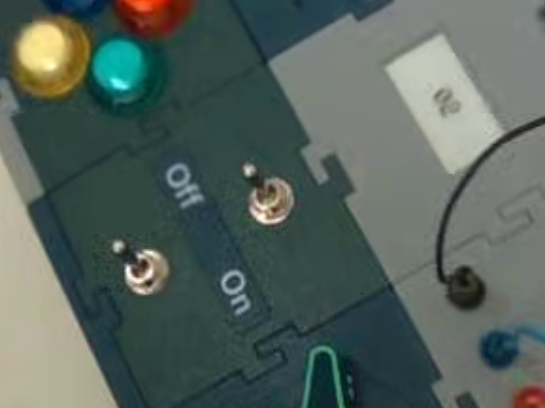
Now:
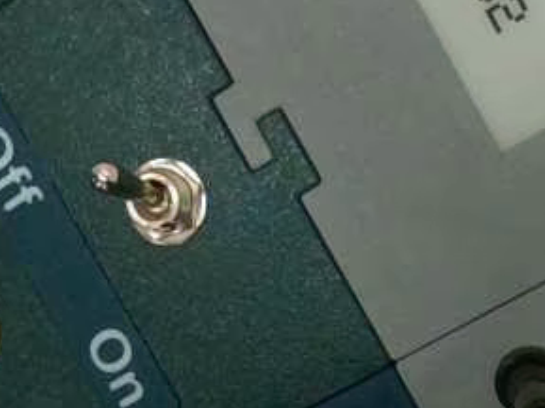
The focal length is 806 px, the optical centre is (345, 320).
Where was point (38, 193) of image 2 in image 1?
[201, 198]
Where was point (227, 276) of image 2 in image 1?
[301, 240]
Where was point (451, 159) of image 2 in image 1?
[422, 178]
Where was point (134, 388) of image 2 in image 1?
[245, 302]
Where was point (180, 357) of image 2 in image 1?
[272, 285]
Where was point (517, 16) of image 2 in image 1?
[455, 110]
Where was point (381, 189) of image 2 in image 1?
[386, 194]
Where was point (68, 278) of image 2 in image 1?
[213, 243]
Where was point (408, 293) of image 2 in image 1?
[399, 247]
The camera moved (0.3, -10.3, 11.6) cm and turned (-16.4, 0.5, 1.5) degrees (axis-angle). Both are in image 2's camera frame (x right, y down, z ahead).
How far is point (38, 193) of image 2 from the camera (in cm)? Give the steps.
In image 1: (201, 198)
Lens distortion: small
Without the rotation = (201, 198) rotated by (16.4, -0.5, -1.5) degrees = (174, -52)
Disparity in y = -52 - 193 = -245 px
Pixels from centre = -52 - 320 = -372 px
Depth = (focal length × move down - pixels from centre × move ahead) / disparity = (806 × (-10.3) - (-372) × 11.6) / (-245) = (-8301.8 - (-4315.2)) / (-245) = -3986.6 / (-245) = 16.3 cm
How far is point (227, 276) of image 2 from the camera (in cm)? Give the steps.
In image 1: (301, 240)
Lens distortion: small
Without the rotation = (301, 240) rotated by (16.4, -0.5, -1.5) degrees = (285, -5)
Disparity in y = -5 - 276 = -281 px
Pixels from centre = -5 - 320 = -325 px
Depth = (focal length × move down - pixels from centre × move ahead) / disparity = (806 × (-10.3) - (-325) × 11.6) / (-281) = (-8301.8 - (-3770)) / (-281) = -4531.8 / (-281) = 16.1 cm
